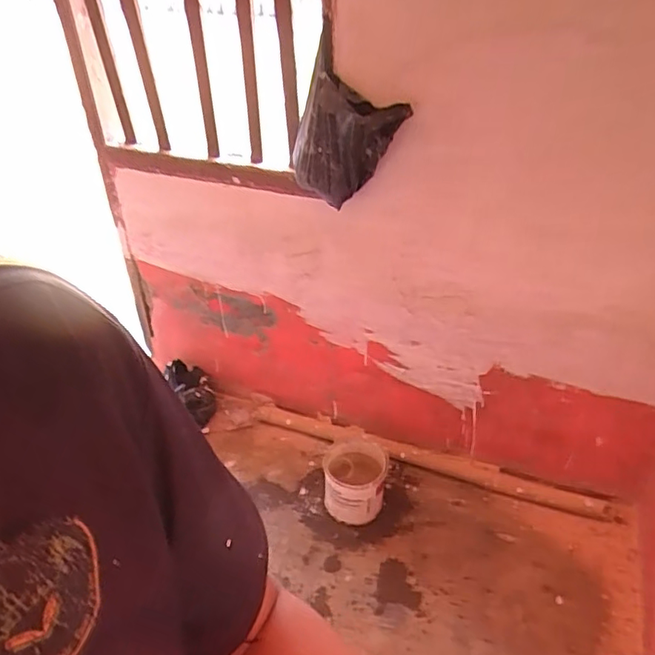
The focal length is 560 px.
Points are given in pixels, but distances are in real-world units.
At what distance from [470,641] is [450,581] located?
0.547ft

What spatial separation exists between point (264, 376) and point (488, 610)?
1.003 meters

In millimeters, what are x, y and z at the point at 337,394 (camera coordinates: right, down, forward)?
(34, 229, 1894)

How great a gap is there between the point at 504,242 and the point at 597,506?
954mm

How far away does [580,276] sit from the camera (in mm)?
1418

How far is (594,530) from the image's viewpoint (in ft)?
5.554

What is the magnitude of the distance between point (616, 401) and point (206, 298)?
127.2 centimetres

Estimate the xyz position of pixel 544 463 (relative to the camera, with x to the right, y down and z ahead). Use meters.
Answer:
(0.692, 0.433, 1.768)

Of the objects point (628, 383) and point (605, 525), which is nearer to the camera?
point (628, 383)

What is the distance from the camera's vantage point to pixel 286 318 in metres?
1.772

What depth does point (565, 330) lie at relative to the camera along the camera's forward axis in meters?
1.491

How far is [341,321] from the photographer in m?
1.707

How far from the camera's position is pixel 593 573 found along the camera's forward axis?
158.7 cm

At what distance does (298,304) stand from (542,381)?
0.754 metres

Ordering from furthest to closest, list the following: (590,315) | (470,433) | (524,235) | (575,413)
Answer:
(470,433) > (575,413) > (590,315) > (524,235)

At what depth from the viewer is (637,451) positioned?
161.3 cm

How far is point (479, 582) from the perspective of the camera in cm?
157.7

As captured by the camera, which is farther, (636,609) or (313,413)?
(313,413)

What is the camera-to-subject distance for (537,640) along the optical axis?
1451 millimetres

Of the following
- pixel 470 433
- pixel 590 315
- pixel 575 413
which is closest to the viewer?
pixel 590 315

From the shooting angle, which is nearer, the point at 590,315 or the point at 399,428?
the point at 590,315

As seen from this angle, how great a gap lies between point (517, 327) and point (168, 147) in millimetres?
1123

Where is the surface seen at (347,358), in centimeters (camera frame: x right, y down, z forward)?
(6.3, 10.1, 178.9)
